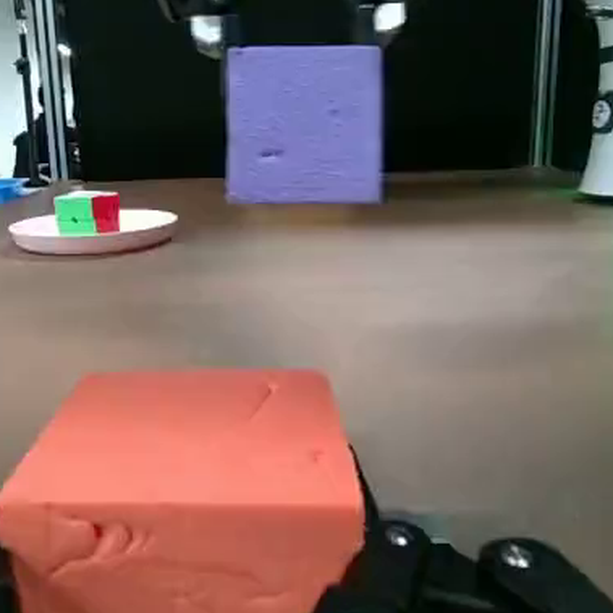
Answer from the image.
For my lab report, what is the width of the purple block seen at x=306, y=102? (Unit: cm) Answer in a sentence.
Side to side, the width of the purple block seen at x=306, y=102 is about 6.9 centimeters.
